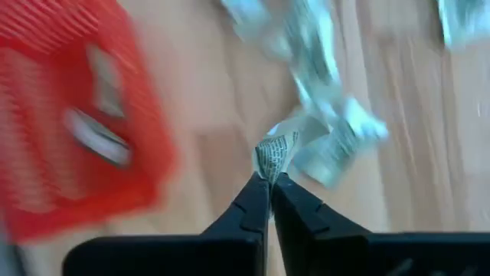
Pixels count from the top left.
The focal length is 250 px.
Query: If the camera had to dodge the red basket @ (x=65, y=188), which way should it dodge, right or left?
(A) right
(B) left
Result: (A) right
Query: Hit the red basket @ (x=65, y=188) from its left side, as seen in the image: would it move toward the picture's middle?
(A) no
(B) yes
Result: (B) yes
